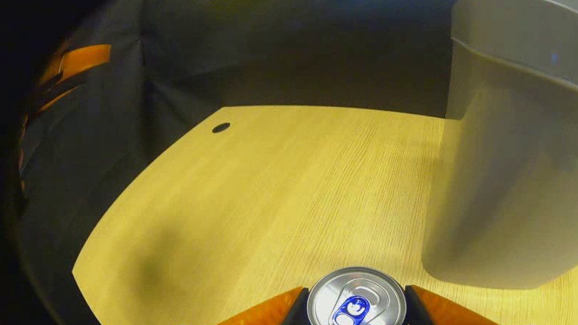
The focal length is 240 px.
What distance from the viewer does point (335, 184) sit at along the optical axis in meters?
0.358

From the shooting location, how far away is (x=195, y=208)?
40.5 cm

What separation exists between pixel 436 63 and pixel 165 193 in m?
0.660

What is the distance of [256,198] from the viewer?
0.380 m

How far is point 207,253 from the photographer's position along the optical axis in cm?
31.4

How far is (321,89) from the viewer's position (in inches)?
22.08

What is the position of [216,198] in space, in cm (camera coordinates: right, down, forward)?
(-13.7, 6.9, 40.9)

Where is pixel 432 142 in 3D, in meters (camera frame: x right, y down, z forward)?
(0.271, -0.053, 0.384)

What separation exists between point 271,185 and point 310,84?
0.326 m

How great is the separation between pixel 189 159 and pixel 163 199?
14.0 cm

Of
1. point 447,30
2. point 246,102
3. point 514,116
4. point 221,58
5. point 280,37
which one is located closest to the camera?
point 514,116

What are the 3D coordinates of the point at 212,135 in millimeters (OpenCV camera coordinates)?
(-222, -91, 631)

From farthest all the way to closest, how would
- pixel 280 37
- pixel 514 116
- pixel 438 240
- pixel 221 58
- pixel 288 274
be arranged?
pixel 221 58
pixel 280 37
pixel 288 274
pixel 438 240
pixel 514 116

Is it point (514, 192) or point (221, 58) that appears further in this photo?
point (221, 58)

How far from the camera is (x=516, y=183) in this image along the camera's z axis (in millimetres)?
80

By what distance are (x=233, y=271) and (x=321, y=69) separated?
19.72 inches

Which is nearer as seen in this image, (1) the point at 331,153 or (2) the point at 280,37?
(1) the point at 331,153

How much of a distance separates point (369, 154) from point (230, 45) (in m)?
0.501

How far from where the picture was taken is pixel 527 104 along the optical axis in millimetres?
59

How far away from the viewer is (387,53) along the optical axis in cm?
40.5

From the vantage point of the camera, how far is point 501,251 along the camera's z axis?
11.0cm

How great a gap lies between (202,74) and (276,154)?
1.496 feet

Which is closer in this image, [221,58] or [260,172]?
[260,172]
